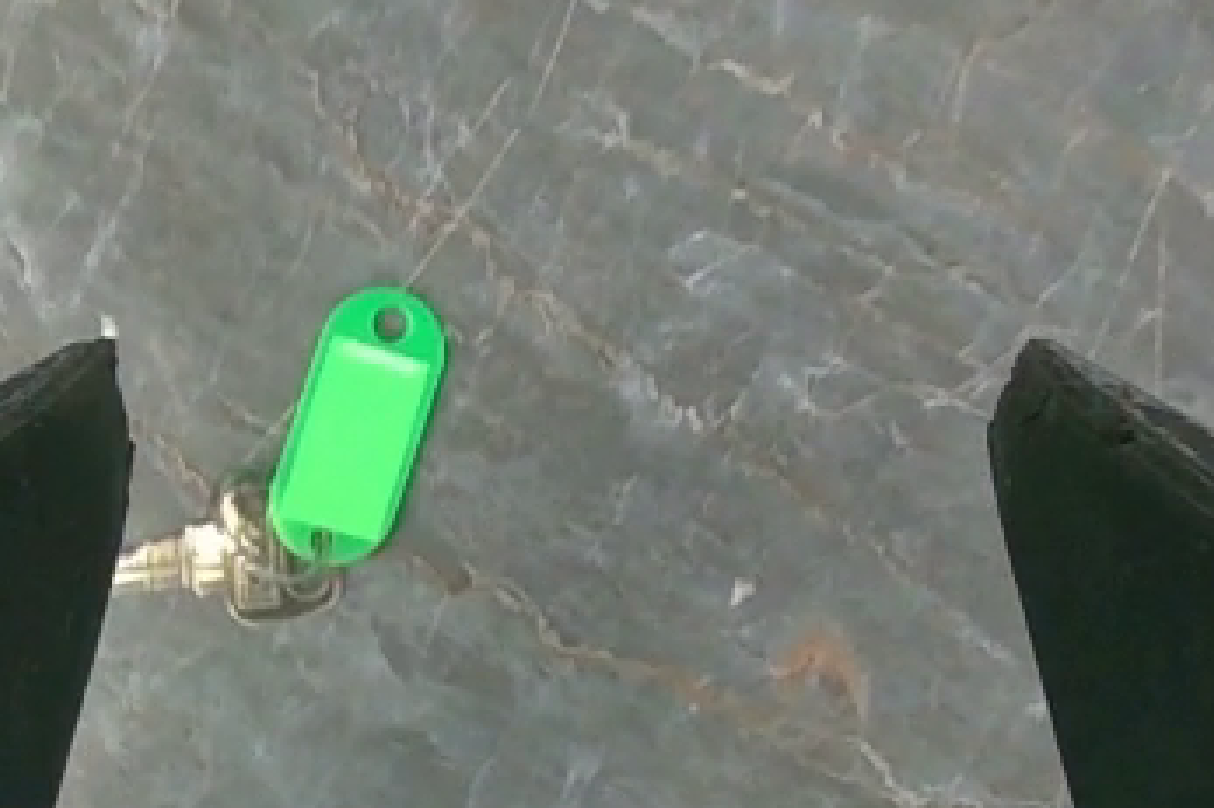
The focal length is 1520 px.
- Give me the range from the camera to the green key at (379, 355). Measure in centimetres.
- 26.4 centimetres
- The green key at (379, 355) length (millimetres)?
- 49 millimetres
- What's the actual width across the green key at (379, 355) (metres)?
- 0.022 metres
